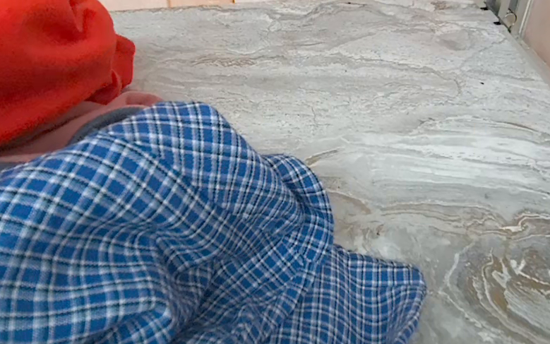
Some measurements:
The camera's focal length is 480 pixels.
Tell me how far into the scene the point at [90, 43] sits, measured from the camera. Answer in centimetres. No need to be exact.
Close to 22cm.
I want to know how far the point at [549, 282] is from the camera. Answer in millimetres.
Looks like 222mm.
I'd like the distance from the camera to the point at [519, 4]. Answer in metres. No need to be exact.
That's 0.44m.
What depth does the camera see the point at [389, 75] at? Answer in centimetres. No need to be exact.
36cm or so.
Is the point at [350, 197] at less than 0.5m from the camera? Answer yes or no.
Yes
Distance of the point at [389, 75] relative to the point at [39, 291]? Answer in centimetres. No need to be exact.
It's about 29cm.
